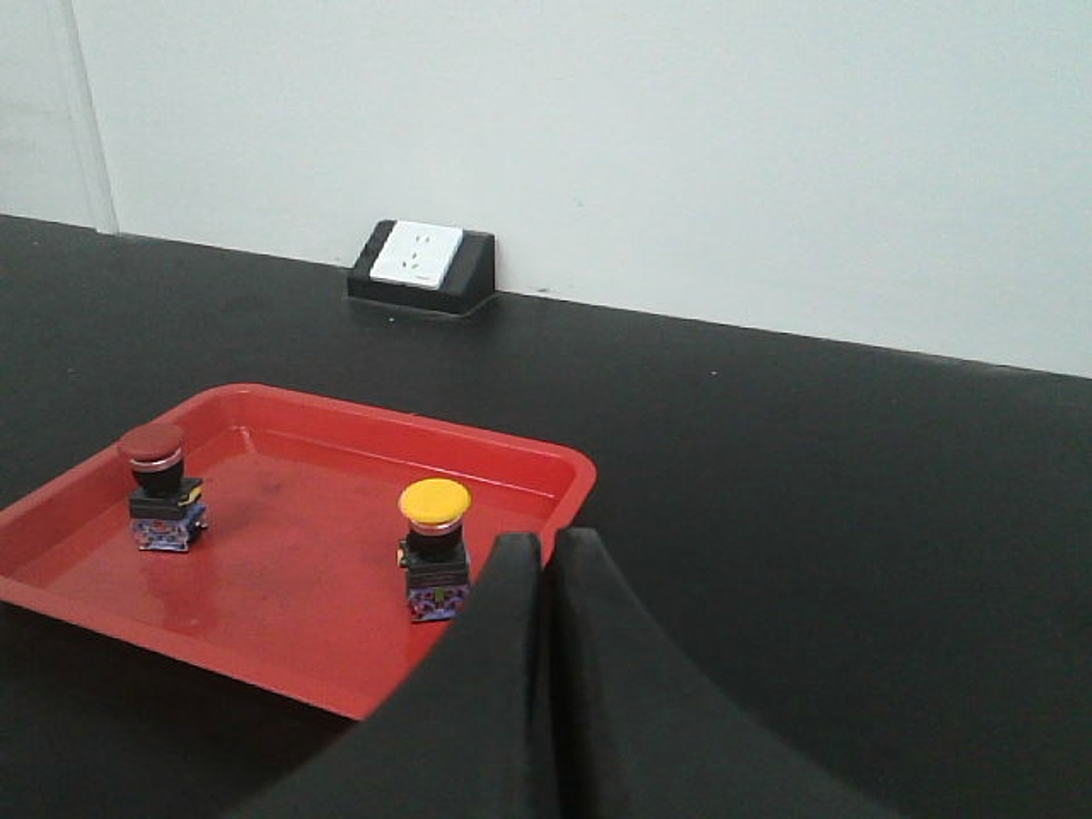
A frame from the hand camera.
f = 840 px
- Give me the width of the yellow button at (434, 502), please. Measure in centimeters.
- 3.8 cm
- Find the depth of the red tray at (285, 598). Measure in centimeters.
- 50.1 cm
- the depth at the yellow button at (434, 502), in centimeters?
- 46.0 cm
